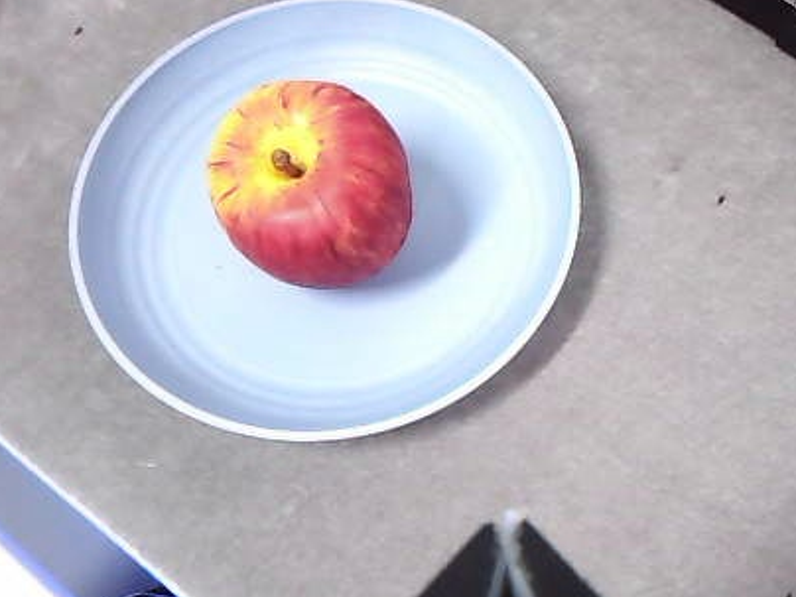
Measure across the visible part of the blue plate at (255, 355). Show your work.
Physical span ≈ 19.6 cm
Edge pixels: (71, 218), (578, 218)
Span in the image = 578 - 71 = 507 px
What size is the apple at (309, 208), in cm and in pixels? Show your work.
Physical span ≈ 7.3 cm
Edge pixels: (309, 81), (309, 286)
Span in the image = 286 - 81 = 205 px
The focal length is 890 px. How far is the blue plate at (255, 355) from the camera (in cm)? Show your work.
Distance from the camera = focal length × physical span / span in the image = 890 × 19.6 / 507 = 34.4 cm
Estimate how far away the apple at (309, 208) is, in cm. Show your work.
Distance from the camera = focal length × physical span / span in the image = 890 × 7.3 / 205 = 31.7 cm
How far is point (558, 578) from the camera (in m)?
0.11
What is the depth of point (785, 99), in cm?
39.0
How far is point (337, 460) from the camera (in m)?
0.34
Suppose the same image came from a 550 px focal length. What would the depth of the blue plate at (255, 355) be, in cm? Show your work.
Distance from the camera = focal length × physical span / span in the image = 550 × 19.6 / 507 = 21.3 cm
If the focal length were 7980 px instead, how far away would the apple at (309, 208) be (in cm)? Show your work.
Distance from the camera = focal length × physical span / span in the image = 7980 × 7.3 / 205 = 284.2 cm
